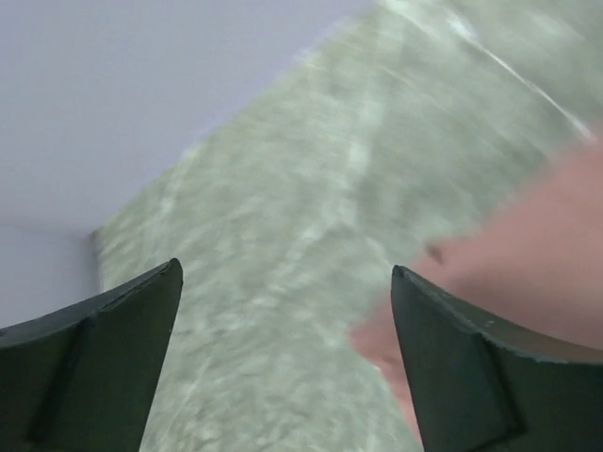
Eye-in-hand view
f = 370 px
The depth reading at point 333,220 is 0.272 meters.
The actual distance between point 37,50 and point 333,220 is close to 0.254 meters.
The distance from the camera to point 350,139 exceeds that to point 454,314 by 0.185 meters.
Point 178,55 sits 0.301 meters from the camera.
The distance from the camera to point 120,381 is 0.100 meters.
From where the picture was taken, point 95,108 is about 0.329 meters away.
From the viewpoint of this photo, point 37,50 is 0.272 meters away.
